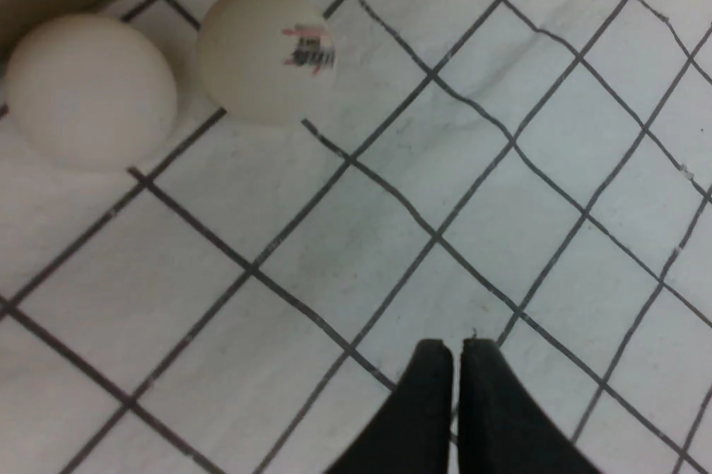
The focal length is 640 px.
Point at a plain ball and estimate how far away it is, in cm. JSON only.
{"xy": [90, 79], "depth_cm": 15.9}
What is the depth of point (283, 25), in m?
0.181
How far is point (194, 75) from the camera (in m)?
0.202
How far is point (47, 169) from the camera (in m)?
0.181
